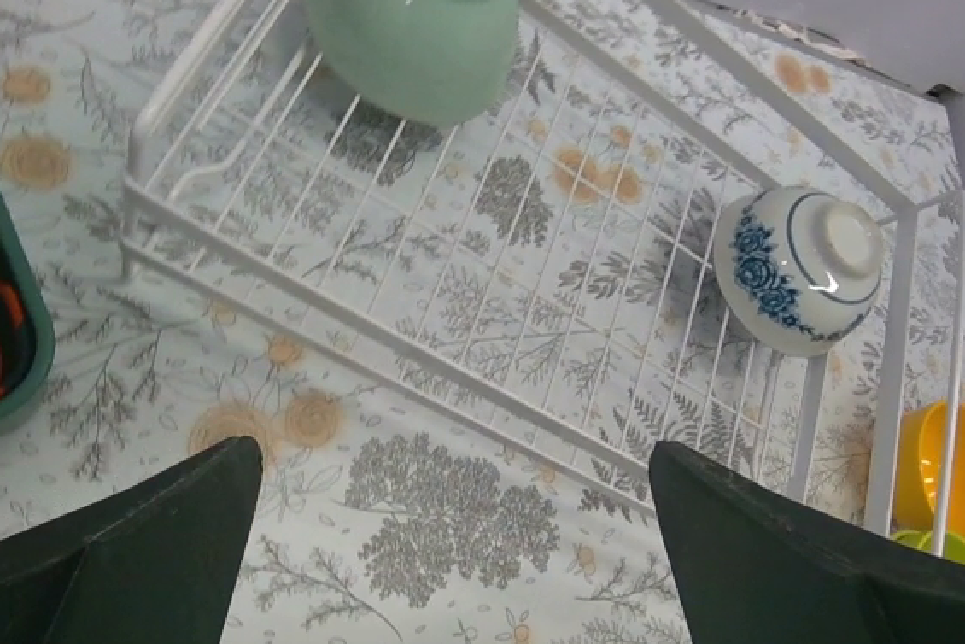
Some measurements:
Right now, the pale green bowl located at (417, 31) is twenty-five centimetres from the gripper tips.
To center on the blue-and-white patterned bowl located at (798, 253), the arm must translate right.
From the lens, the blue-and-white patterned bowl located at (798, 253) is about forty centimetres away.
